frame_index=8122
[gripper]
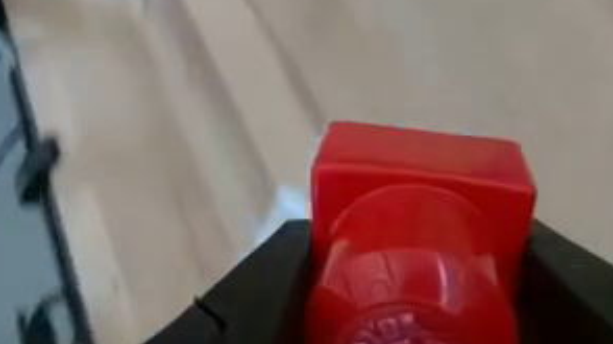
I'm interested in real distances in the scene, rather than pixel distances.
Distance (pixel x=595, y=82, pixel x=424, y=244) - 23 cm
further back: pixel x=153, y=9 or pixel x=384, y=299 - pixel x=153, y=9
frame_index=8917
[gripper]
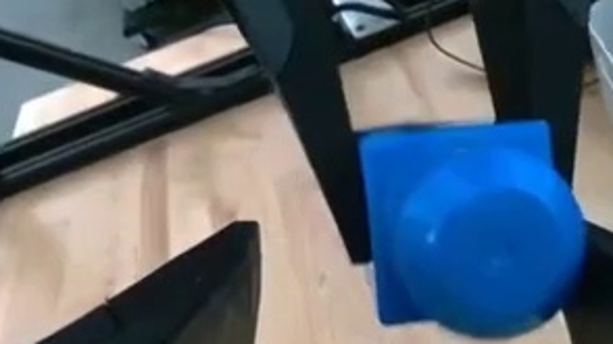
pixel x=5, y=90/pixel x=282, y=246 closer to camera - pixel x=282, y=246
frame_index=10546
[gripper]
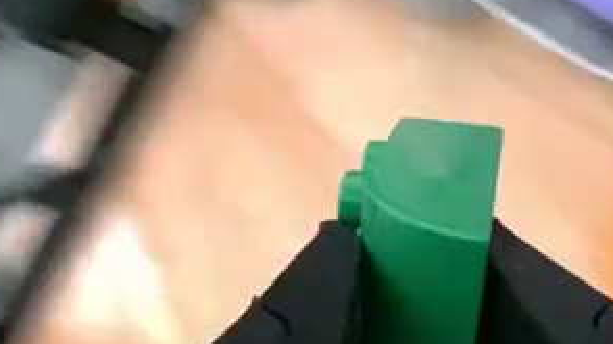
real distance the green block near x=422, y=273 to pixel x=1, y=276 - 77 cm
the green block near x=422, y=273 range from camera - 8 cm
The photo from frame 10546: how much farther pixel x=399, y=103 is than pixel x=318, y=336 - 34 cm
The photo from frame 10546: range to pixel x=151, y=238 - 59 cm
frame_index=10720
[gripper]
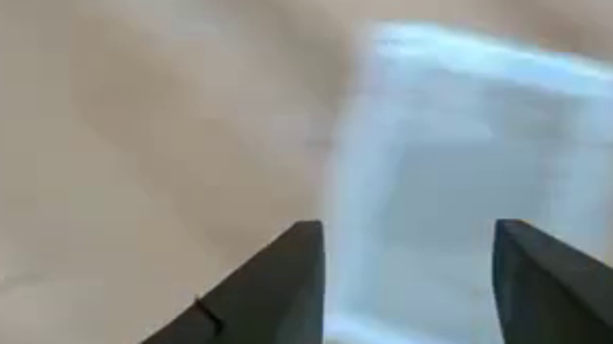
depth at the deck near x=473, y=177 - 19 cm
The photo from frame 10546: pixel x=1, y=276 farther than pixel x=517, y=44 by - 42 cm
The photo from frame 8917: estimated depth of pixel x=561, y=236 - 9 cm
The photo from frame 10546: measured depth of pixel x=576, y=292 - 8 cm
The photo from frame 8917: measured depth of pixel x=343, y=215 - 12 cm
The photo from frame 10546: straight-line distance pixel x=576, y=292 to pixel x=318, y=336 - 3 cm
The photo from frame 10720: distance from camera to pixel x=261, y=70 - 22 cm
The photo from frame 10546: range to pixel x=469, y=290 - 8 cm
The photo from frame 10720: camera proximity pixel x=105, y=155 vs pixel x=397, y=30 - pixel x=397, y=30
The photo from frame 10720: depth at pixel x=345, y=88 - 21 cm
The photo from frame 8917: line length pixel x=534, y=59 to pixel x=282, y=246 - 39 cm
